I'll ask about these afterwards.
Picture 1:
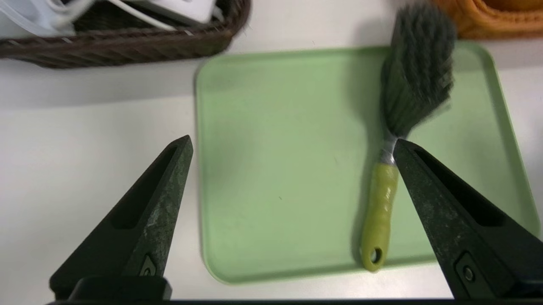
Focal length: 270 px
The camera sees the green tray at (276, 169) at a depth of 32cm.
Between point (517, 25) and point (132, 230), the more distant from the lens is point (517, 25).
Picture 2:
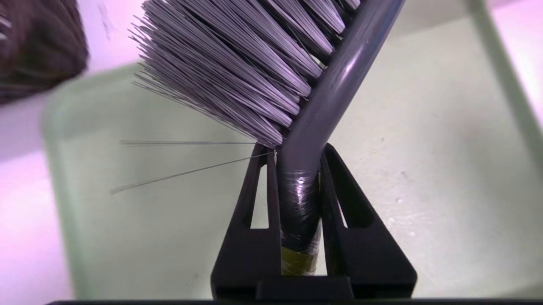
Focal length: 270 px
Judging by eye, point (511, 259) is 21cm from the camera.
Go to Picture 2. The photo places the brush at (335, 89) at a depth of 10cm.
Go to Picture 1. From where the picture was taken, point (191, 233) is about 31cm away.
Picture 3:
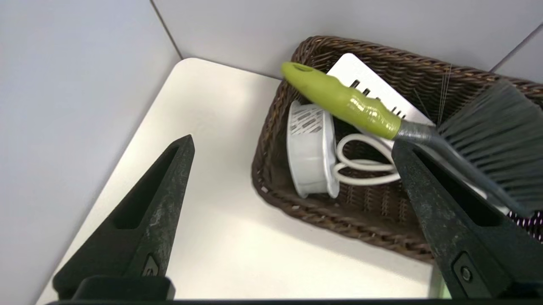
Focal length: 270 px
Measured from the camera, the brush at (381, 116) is 24cm away.
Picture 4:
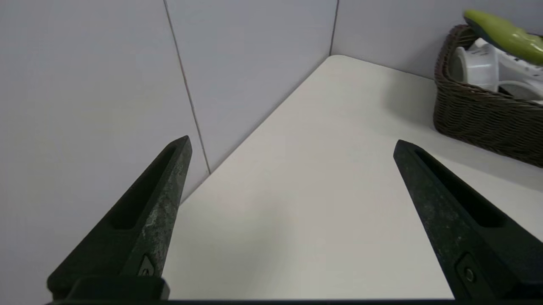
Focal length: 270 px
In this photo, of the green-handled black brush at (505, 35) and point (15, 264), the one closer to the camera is point (15, 264).
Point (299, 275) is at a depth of 27cm.
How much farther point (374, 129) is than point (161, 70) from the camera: 19cm.
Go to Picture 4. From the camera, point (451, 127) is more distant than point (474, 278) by 32cm.
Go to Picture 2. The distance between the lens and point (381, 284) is 7cm.
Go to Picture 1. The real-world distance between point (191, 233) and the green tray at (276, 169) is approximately 12cm.
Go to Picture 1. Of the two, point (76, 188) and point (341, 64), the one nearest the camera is point (76, 188).
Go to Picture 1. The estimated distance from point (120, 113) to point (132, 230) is 31cm.
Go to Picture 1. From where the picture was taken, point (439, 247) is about 9cm away.
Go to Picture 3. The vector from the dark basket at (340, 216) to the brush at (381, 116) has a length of 10cm.
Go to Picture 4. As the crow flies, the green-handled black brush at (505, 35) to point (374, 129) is 19cm.
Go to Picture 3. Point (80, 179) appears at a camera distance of 33cm.
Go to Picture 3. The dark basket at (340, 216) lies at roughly 24cm from the camera.
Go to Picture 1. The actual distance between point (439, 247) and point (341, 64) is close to 31cm.
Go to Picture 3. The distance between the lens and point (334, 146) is 28cm.
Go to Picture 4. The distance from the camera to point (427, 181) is 10cm.
